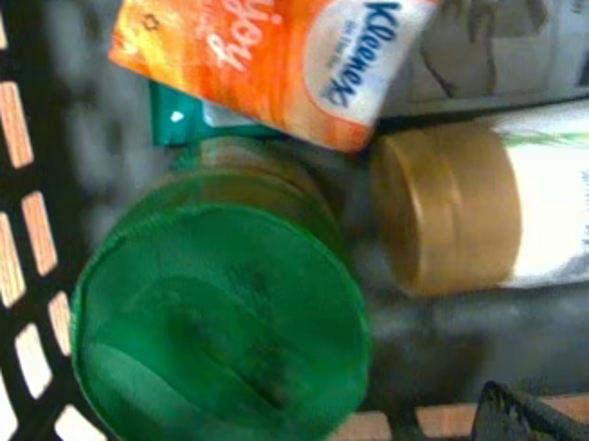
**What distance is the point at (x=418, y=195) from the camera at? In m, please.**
0.152 metres.

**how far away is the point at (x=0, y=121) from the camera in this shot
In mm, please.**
It's roughly 153 millimetres from the lens.

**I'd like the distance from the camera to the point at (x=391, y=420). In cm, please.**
20.9 centimetres.

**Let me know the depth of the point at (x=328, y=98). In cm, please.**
That's 14.3 centimetres.

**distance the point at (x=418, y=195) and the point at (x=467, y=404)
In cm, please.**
It's about 10.1 centimetres.

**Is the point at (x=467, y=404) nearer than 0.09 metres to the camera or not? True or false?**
false

